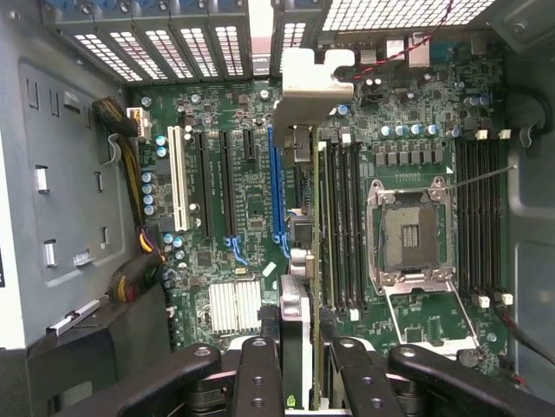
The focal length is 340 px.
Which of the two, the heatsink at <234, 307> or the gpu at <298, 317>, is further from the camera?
The heatsink

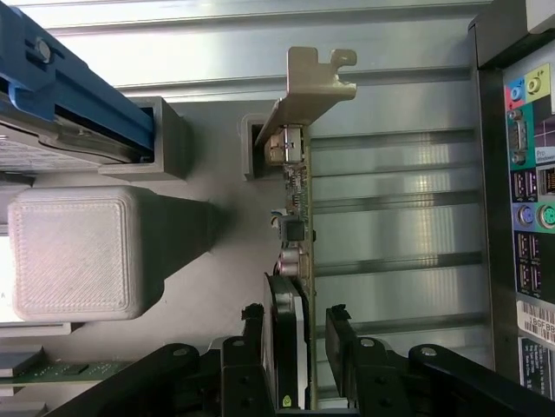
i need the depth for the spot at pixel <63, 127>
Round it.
11 centimetres

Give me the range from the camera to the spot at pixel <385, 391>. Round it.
8 centimetres

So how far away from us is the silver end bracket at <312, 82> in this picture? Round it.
9 centimetres

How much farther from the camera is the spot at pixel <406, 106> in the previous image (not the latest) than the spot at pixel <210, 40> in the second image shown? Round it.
8 centimetres

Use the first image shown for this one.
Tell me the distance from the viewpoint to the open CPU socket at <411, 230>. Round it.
30 centimetres

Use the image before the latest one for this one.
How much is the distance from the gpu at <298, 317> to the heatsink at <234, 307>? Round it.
18 centimetres

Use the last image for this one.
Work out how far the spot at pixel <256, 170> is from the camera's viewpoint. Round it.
18 centimetres

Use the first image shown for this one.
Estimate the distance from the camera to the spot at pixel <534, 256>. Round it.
28 centimetres

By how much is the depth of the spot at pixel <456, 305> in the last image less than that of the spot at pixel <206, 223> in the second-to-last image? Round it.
8 centimetres

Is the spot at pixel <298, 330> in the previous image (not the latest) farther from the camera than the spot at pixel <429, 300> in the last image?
No

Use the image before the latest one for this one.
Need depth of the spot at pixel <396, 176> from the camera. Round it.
30 centimetres

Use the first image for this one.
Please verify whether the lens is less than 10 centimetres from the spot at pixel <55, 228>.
No

